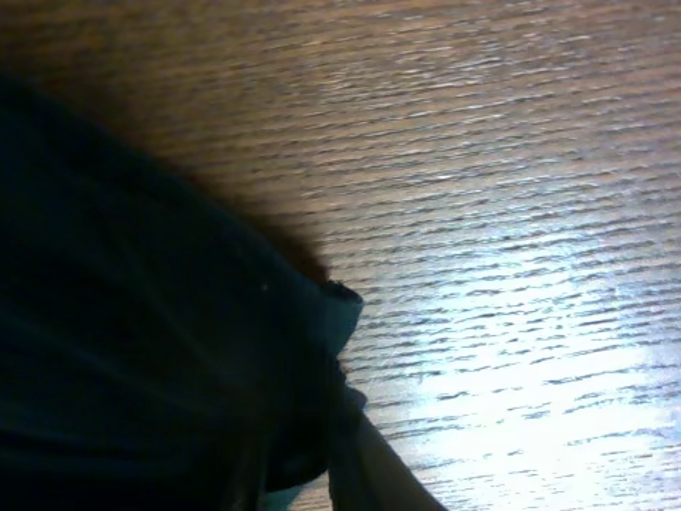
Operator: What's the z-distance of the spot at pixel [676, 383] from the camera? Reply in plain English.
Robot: From the viewpoint of this photo, the spot at pixel [676, 383] is 11.2 cm away.
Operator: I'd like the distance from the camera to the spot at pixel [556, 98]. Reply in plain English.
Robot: The depth of the spot at pixel [556, 98] is 8.6 cm.
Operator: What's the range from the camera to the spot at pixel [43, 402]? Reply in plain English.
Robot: The spot at pixel [43, 402] has a depth from the camera of 8.8 cm.
